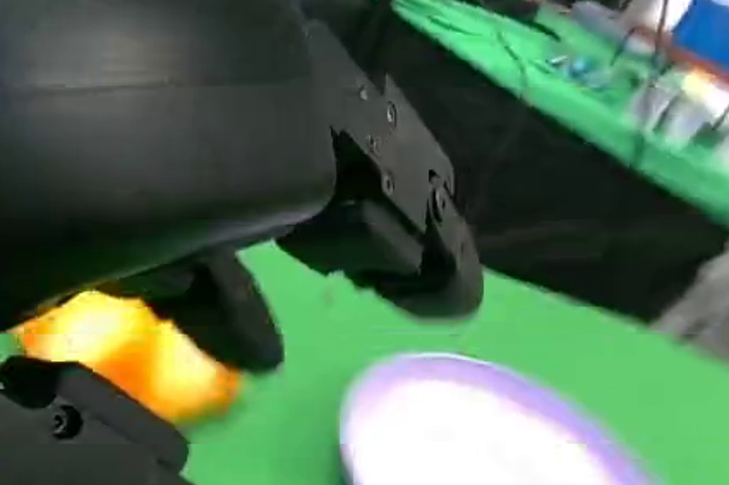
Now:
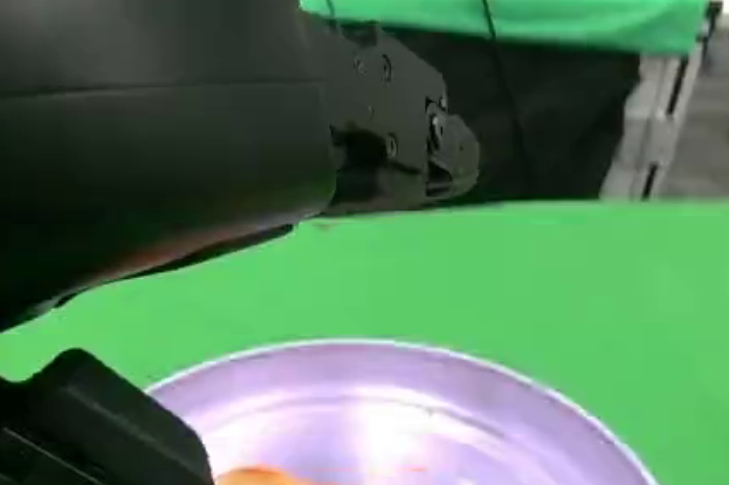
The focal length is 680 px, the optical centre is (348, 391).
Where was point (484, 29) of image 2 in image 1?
[628, 159]
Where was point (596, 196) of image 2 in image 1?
[647, 322]
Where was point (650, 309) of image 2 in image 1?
[686, 434]
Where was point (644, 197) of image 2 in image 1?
[684, 339]
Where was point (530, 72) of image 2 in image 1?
[646, 208]
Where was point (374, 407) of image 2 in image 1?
[516, 423]
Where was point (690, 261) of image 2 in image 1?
[719, 413]
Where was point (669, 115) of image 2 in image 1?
out of view
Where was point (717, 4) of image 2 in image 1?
out of view
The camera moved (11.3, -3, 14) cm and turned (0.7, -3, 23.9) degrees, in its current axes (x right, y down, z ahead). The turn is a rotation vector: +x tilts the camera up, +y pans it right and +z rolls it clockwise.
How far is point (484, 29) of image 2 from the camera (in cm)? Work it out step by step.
In image 1: (628, 159)
Lens distortion: small
With the camera's turn undone = (628, 159) rotated by (-0.7, 3, -23.9) degrees = (549, 62)
Parallax in x = 549 - 484 = 65 px
Pixels from centre = 549 - 348 = 201 px
Depth = (focal length * move right - pixels from centre * move ahead) / parallax = (680 * 11.3 - 201 * 14) / 65 = (7684 - 2814) / 65 = 4870 / 65 = 74.9 cm
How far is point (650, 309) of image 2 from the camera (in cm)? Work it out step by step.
In image 1: (686, 434)
Lens distortion: small
With the camera's turn undone = (686, 434) rotated by (-0.7, 3, -23.9) degrees = (720, 291)
Parallax in x = 720 - 650 = 70 px
Pixels from centre = 720 - 348 = 372 px
Depth = (focal length * move right - pixels from centre * move ahead) / parallax = (680 * 11.3 - 372 * 14) / 70 = (7684 - 5208) / 70 = 2476 / 70 = 35.4 cm
